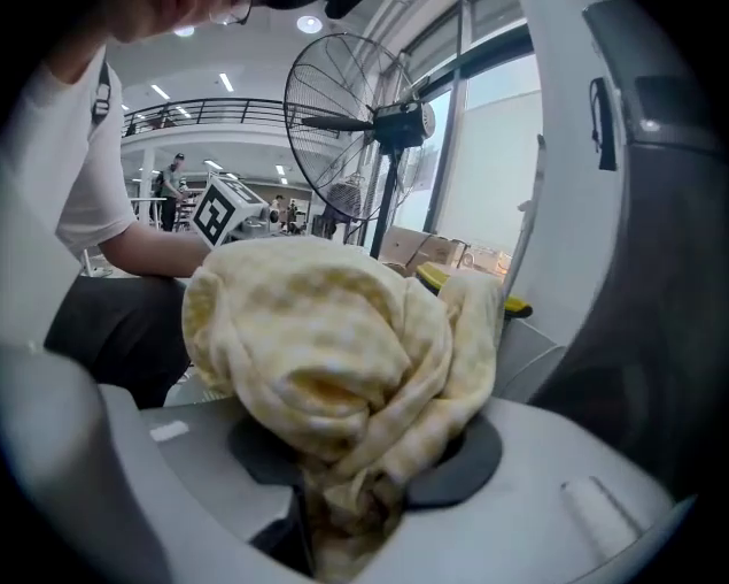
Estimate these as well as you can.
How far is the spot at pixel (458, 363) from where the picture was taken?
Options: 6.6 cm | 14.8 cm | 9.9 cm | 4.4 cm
6.6 cm
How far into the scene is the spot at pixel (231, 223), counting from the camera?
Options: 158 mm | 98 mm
158 mm
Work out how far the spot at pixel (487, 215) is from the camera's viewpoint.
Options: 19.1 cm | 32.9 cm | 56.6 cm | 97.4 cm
97.4 cm
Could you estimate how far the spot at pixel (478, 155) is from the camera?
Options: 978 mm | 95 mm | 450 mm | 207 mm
978 mm
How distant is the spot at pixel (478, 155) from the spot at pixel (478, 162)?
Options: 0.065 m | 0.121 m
0.065 m
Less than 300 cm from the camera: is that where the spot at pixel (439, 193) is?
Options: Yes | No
Yes
